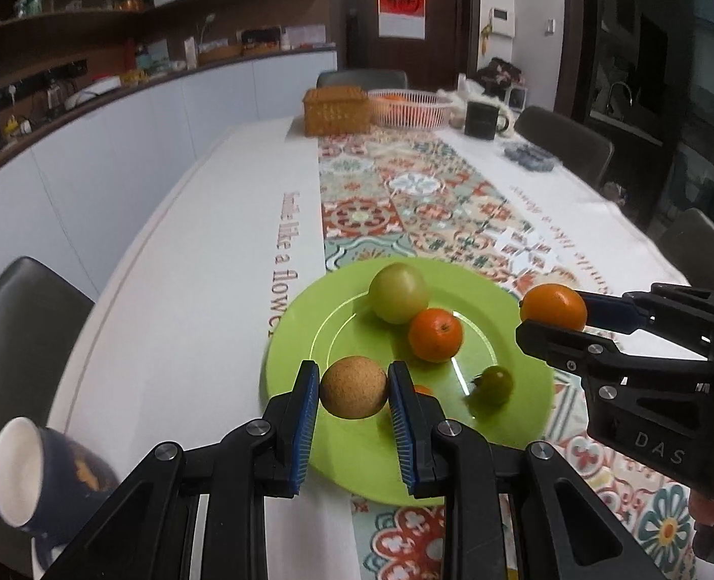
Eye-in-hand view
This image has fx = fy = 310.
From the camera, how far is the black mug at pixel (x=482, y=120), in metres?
approx. 0.661 m

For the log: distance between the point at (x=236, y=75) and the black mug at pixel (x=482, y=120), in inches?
approx. 55.3 in

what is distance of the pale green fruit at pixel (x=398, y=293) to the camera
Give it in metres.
approx. 0.233 m

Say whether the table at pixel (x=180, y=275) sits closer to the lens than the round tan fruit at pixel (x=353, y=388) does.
no

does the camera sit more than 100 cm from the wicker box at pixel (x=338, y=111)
no

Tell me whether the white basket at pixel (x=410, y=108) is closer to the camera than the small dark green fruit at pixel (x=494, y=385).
no

